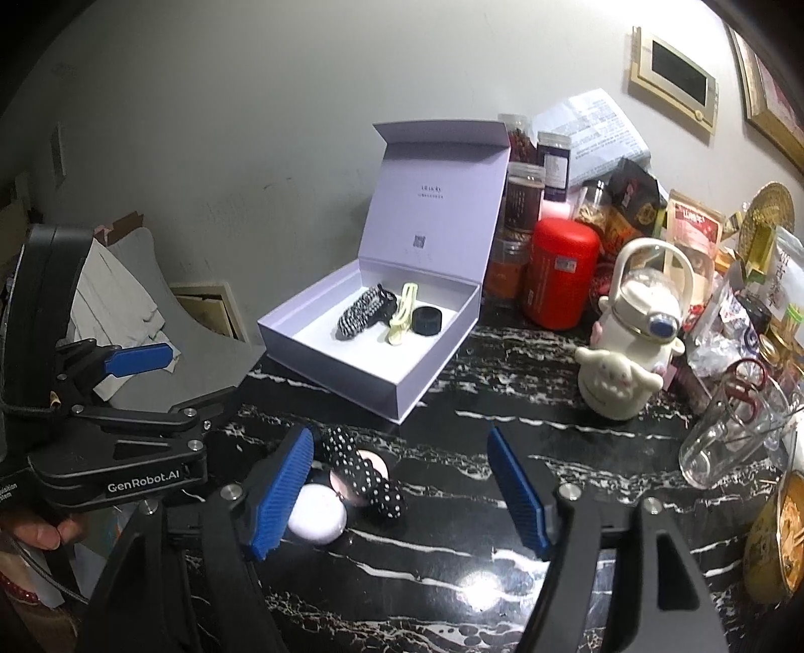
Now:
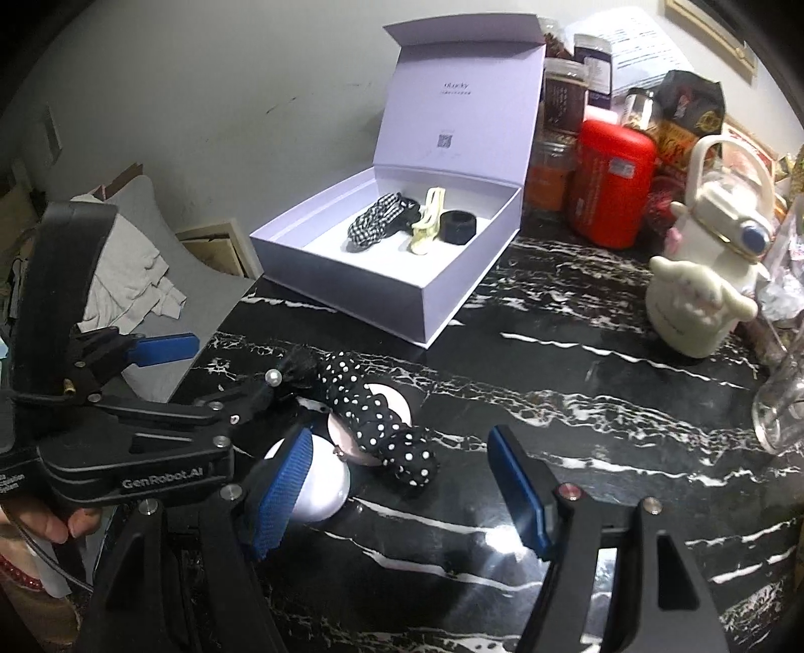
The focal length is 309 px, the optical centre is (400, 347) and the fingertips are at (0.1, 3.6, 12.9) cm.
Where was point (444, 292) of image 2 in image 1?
[413, 379]
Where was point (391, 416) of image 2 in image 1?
[375, 473]
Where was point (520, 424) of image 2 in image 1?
[467, 478]
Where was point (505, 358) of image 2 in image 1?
[458, 431]
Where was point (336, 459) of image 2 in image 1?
[337, 500]
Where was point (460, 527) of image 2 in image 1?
[423, 547]
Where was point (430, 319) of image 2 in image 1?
[402, 401]
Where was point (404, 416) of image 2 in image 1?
[383, 473]
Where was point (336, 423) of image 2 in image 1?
[336, 477]
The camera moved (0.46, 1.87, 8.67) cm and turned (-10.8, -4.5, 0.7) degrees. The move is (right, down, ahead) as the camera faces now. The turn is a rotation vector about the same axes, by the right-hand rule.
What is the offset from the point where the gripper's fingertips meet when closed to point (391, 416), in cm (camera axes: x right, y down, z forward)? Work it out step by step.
In image 1: (375, 473)
Lens distortion: too large to triangulate
Depth by eye ≈ 15.9 cm
Right of the camera = (x - centre x) · depth / focal length = (391 - 400) · 15.9 / 309 = -0.5 cm
Down from the camera = (y - centre y) · depth / focal length = (416 - 347) · 15.9 / 309 = 3.6 cm
Offset = (right, down, depth) - fingertips = (-0.5, 3.6, 15.9) - (0.1, 3.6, 12.9) = (-0.6, 0.0, 3.0) cm
Between the fingers? no
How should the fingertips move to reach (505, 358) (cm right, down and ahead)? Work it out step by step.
In image 1: (458, 431)
Lens distortion: too large to triangulate
Depth by eye ≈ 22.5 cm
Right of the camera ≈ 8.0 cm
Down from the camera ≈ 0.9 cm
Offset = (right, down, depth) - fingertips = (8.0, 0.9, 22.5) - (0.1, 3.6, 12.9) = (7.9, -2.7, 9.6) cm
Between the fingers? no
